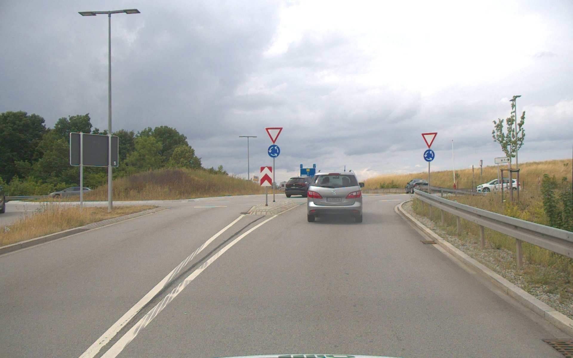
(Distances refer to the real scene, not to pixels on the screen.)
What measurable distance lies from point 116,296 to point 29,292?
1134 millimetres

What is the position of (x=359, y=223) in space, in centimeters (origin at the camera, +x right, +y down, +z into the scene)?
(209, 138, 1467)

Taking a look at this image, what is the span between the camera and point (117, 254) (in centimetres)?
929

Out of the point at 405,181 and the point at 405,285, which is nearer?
the point at 405,285

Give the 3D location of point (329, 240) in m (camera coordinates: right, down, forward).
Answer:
(0.91, 1.45, 11.48)

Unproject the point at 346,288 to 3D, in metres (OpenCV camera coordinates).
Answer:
(0.76, 1.48, 6.68)

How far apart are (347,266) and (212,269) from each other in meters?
2.28

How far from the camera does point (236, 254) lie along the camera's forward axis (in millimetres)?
9378

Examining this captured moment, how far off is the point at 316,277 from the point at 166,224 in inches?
346

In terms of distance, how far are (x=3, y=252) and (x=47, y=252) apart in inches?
28.9

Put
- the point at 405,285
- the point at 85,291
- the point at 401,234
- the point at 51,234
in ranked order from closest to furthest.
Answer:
the point at 85,291
the point at 405,285
the point at 51,234
the point at 401,234

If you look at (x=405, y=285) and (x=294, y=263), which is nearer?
(x=405, y=285)

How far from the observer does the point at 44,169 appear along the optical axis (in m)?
64.6

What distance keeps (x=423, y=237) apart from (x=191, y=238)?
5.66 meters

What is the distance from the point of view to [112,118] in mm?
20277

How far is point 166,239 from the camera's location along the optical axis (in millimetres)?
11564

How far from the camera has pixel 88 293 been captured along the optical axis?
6.21 m

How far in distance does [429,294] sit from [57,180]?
65405mm

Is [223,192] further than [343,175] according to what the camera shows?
Yes

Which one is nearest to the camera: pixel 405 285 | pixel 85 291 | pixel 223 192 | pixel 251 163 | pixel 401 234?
pixel 85 291

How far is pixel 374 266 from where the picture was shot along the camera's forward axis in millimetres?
8262

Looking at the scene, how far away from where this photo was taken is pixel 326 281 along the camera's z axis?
23.1 feet

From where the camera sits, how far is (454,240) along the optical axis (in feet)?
35.9
